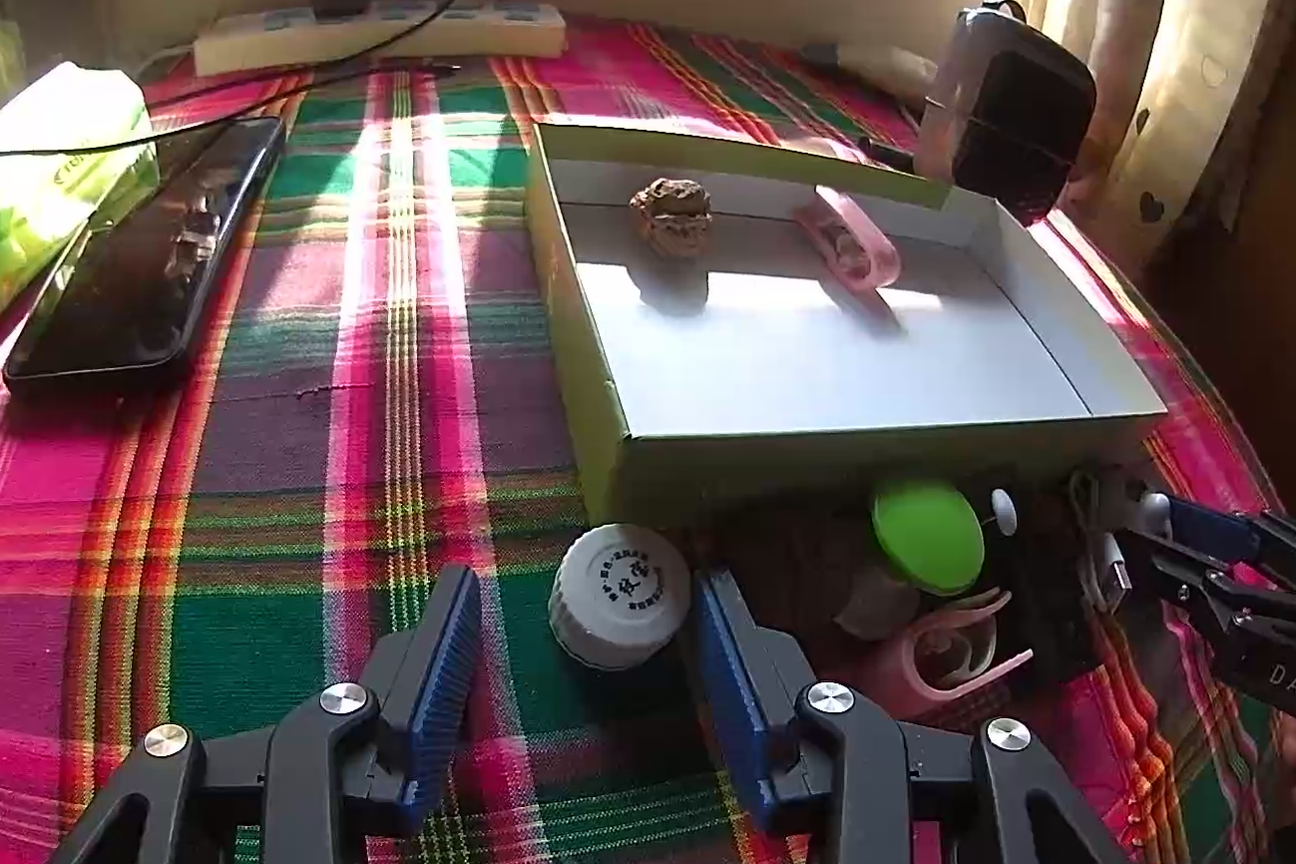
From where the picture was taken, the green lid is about 118 millimetres away.
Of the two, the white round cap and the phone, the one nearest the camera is the white round cap.
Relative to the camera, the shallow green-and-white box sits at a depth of 122 millimetres.
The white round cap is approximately 27 millimetres in width.
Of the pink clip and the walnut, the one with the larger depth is the walnut.
